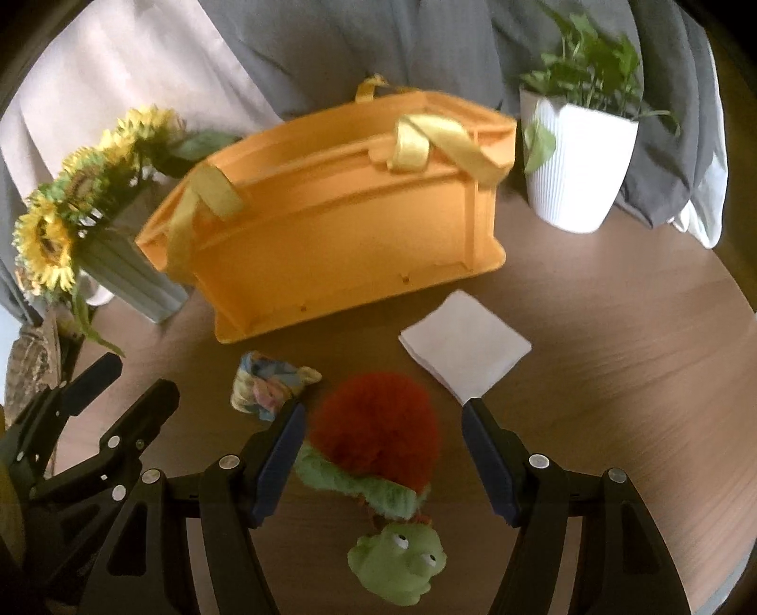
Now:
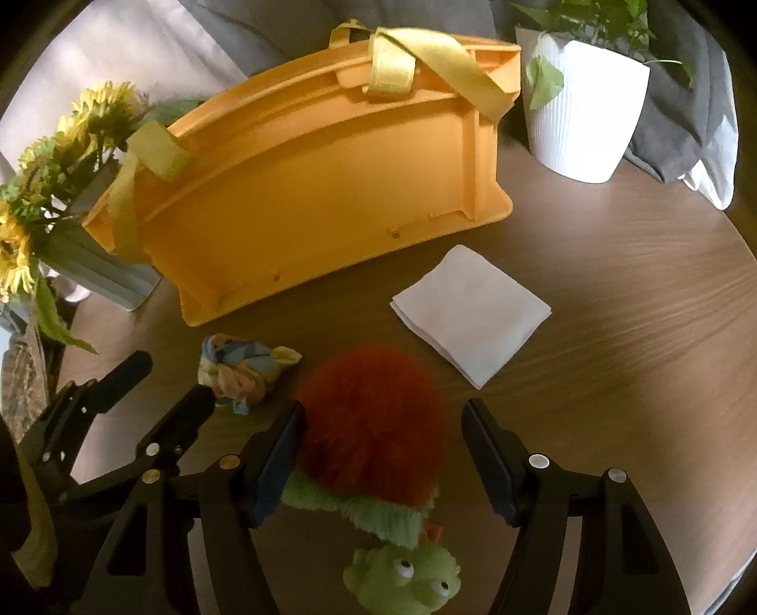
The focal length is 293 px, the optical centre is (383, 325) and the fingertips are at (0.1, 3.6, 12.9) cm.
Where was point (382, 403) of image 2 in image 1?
[391, 409]
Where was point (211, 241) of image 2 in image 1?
[251, 272]
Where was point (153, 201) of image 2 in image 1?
[207, 235]
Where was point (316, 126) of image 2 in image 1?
[349, 191]
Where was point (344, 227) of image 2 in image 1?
[363, 271]
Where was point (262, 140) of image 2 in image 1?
[305, 198]
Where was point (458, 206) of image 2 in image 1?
[459, 257]
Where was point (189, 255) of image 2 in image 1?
[231, 282]
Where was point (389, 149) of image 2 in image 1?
[405, 210]
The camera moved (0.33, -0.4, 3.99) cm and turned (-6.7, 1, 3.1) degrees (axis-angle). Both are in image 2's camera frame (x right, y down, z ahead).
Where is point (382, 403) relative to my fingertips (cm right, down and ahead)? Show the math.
Match in image 1: (391, 409)
Lens distortion: small
Without the rotation = (391, 409) rotated by (6.7, -1, -3.1) degrees = (389, 373)
Parallax in y = 373 - 403 = -30 px
Pixels from centre = 373 - 325 = 48 px
Depth = (focal length × move down - pixels from centre × move ahead) / parallax = (293 × (-0.4) - 48 × 3.99) / (-30) = (-117.2 - 191.52) / (-30) = -308.72 / (-30) = 10.3 cm
Right of the camera = (x - centre x) × depth / focal length = (382 - 383) × 10.3 / 293 = 0.0 cm
Down from the camera = (y - centre y) × depth / focal length = (403 - 325) × 10.3 / 293 = 2.7 cm
From the fingertips = (right, down, depth) - fingertips = (0.0, 2.7, 10.3) - (0.1, 3.6, 12.9) = (-0.1, -0.9, -2.6) cm
Between the fingers? maybe
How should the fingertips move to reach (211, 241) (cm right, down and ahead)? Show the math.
Match in image 1: (251, 272)
Lens distortion: too large to triangulate
Depth by eye ≈ 16.3 cm
Right of the camera ≈ -11.3 cm
Down from the camera ≈ -5.6 cm
From the fingertips = (right, down, depth) - fingertips = (-11.3, -5.6, 16.3) - (0.1, 3.6, 12.9) = (-11.4, -9.2, 3.4) cm
Between the fingers? no
